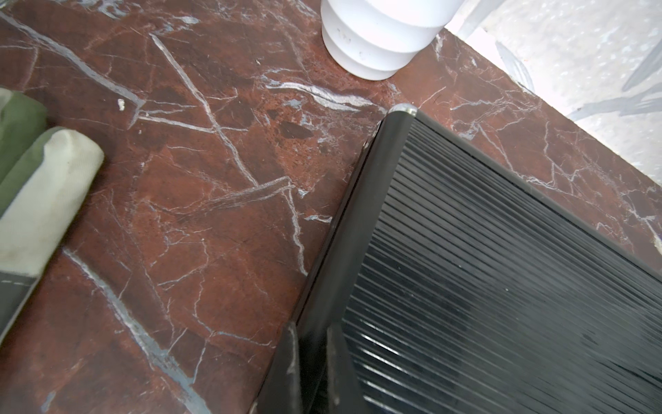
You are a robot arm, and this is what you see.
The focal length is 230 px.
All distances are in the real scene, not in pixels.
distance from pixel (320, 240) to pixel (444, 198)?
Approximately 3.5 inches.
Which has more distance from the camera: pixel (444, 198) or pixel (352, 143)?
Pixel (352, 143).
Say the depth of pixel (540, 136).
Approximately 11.4 inches.
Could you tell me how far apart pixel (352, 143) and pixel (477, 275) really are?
Approximately 5.2 inches.
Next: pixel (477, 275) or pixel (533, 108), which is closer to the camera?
Pixel (477, 275).
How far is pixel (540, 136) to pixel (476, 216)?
Approximately 9.4 inches.
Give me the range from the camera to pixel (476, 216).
Approximately 5.7 inches.
